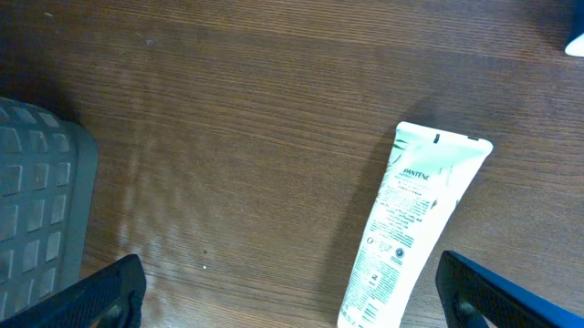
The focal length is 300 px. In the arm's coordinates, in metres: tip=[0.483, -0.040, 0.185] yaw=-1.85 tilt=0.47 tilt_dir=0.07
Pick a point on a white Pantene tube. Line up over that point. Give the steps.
White Pantene tube: pixel (436, 158)
Going straight down, the gripper lands at: (325, 196)
Offset right in the image: about 0.089 m
Offset up in the image: about 0.038 m
Image right, in the arm's axes = (cos(yaw), sin(yaw)) = (cos(-1.85), sin(-1.85)) = (-0.276, -0.961)
Image up, in the arm's axes = (-sin(yaw), cos(yaw)) = (0.961, -0.276)
Move = offset right * image right + offset up * image up = 0.089 * (-0.276, -0.961) + 0.038 * (0.961, -0.276) = (0.012, -0.096) m
New position = tip + move = (0.483, -0.040) + (0.012, -0.096) = (0.495, -0.136) m
Distance to move = sqrt(0.012^2 + (-0.096)^2) = 0.097 m
Lined up before moving (within 0.02 m)? 0.097 >= 0.02, so no
